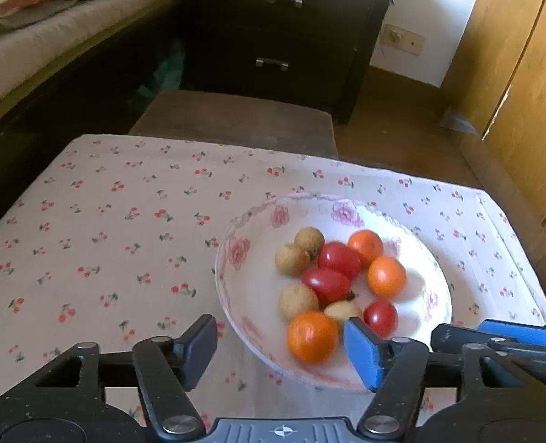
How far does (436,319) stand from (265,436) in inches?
8.73

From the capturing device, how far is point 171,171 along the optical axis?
1.168 ft

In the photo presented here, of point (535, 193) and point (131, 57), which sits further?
point (535, 193)

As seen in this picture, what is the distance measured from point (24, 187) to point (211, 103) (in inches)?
11.56

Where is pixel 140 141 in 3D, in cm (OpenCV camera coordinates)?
(-16.1, -9.9, 38.6)

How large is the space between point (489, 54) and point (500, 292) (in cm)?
106.5

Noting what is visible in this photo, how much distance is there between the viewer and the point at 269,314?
0.783 ft

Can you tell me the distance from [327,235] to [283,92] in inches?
31.12

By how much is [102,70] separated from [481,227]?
613 millimetres

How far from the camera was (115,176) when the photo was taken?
0.34 meters

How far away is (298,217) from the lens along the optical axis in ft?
1.00

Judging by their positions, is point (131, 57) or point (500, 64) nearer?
point (131, 57)

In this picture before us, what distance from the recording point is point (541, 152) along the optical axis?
0.70m

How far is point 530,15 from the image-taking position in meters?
0.69

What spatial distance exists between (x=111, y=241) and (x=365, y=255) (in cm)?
21.4

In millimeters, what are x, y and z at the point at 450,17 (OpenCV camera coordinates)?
(699, -840, 1061)

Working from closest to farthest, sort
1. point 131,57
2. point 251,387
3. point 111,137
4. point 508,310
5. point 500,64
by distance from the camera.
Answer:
point 251,387, point 508,310, point 111,137, point 131,57, point 500,64

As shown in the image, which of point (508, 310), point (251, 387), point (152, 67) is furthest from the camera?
point (152, 67)

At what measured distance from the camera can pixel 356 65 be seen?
0.91 metres

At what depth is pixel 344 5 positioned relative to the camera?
78.8 centimetres

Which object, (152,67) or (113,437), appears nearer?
(113,437)

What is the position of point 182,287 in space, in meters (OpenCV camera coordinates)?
(-0.070, 0.050, 0.252)

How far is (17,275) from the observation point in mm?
222
